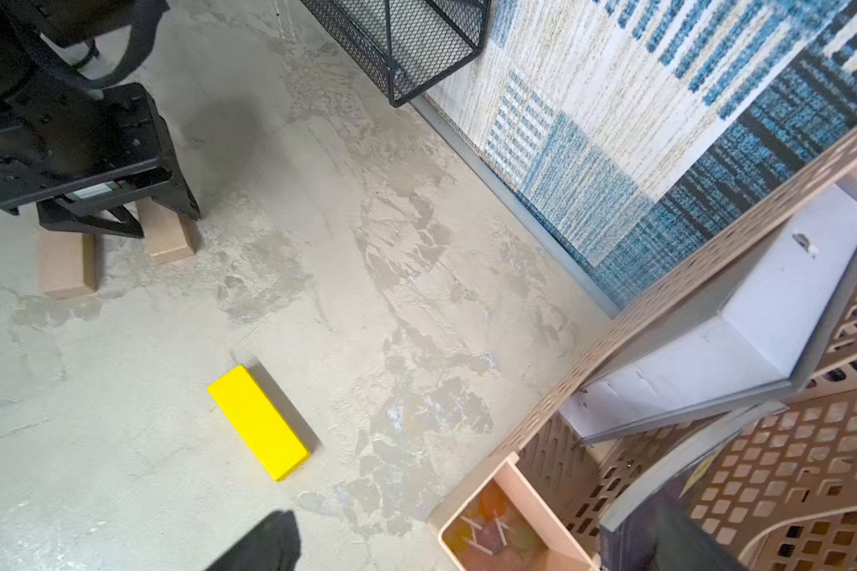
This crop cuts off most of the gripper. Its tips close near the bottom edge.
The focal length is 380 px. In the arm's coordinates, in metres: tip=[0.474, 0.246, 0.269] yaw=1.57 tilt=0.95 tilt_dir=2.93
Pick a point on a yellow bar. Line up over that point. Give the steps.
Yellow bar: at (256, 419)
Going straight down, the gripper lands at: (395, 529)
Gap right in the image ≈ -0.119 m
Gap up in the image ≈ 0.074 m
Image right, in the arm's axes = (cos(yaw), sin(yaw)) = (cos(1.57), sin(1.57)) = (0.001, 1.000)
Image up, in the arm's axes = (-sin(yaw), cos(yaw)) = (-1.000, 0.001)
Move = gap right × image right + gap up × image up = -0.119 × (0.001, 1.000) + 0.074 × (-1.000, 0.001) = (-0.074, -0.119) m
Target = tip + move = (0.474, 0.246) + (-0.074, -0.119) = (0.400, 0.127) m
Distance to move = √((-0.074)² + (-0.119)²) = 0.140 m
Lined up already (within 0.02 m)? 0.140 ≥ 0.02, so no
